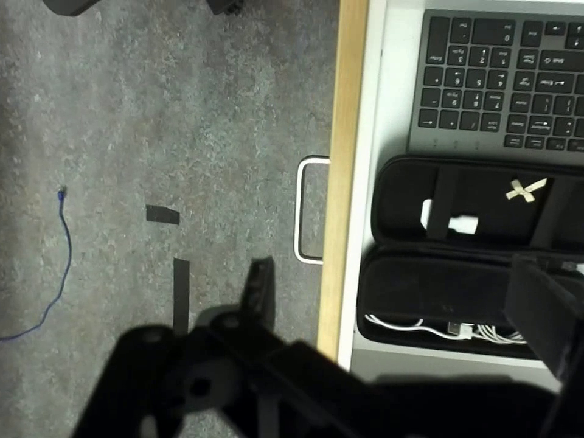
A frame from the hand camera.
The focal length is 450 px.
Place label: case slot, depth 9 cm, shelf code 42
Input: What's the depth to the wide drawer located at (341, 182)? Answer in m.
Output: 0.34 m.
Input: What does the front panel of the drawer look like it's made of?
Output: Light-coloured wood
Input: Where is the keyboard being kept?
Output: In the open drawer
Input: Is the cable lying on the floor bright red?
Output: No, the cable on the floor is blue.
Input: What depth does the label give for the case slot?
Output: The label gives a depth of 9 cm.
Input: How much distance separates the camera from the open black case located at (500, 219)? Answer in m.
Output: 0.42 m.
